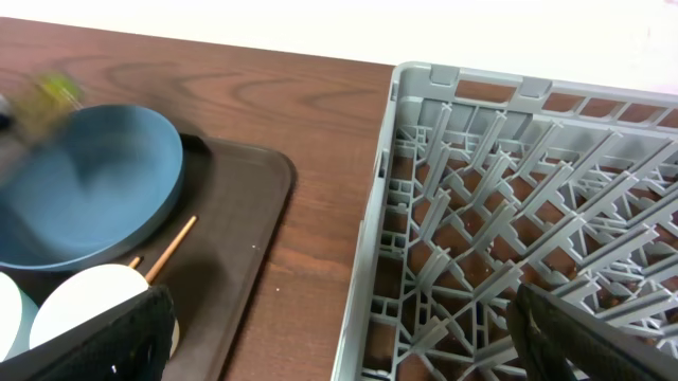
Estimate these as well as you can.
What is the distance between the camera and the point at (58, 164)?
39.3 cm
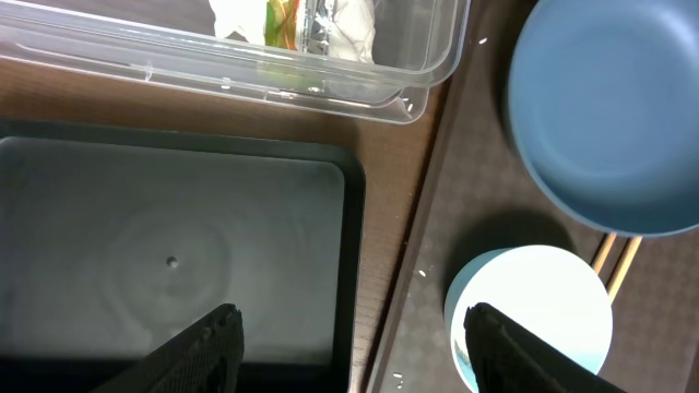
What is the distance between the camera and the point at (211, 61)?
24.6 cm
